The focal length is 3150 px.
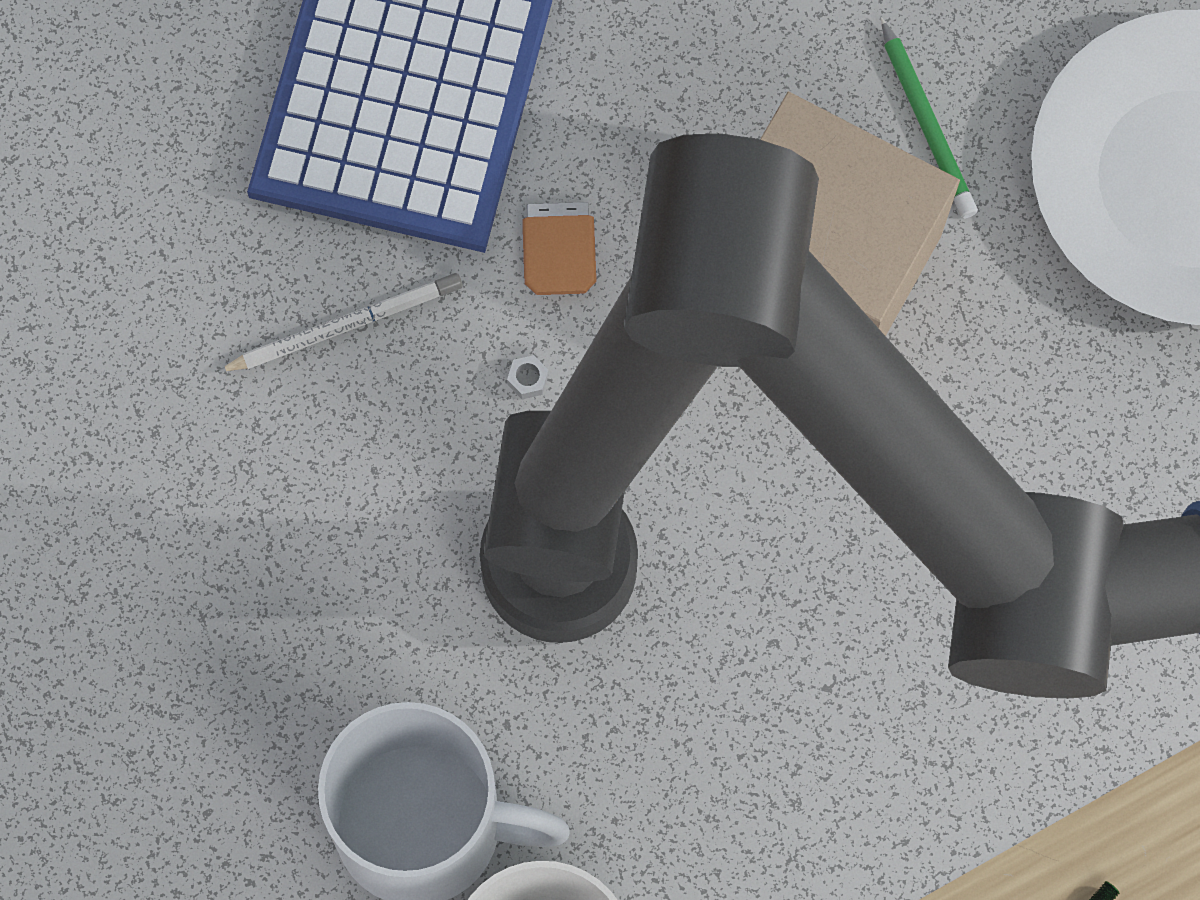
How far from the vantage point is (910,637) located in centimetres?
162.1

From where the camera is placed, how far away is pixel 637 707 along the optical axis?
1610 millimetres

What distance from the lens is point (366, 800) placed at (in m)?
1.591

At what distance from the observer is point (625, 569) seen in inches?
62.74

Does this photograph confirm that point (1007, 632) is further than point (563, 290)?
No

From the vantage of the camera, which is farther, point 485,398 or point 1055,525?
point 485,398

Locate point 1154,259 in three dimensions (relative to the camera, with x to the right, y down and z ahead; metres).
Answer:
(0.295, -0.101, 1.674)

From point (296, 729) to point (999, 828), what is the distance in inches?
14.19

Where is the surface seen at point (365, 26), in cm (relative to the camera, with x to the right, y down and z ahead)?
(-12.6, -22.8, 169.3)

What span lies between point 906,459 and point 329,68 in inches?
24.54

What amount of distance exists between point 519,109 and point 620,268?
10.2cm

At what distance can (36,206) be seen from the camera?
1.681 meters

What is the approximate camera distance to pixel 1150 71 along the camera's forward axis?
66.83 inches

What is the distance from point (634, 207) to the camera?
5.524ft

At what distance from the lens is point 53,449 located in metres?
1.644

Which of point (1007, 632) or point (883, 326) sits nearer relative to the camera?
point (1007, 632)

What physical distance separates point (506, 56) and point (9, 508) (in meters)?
0.356
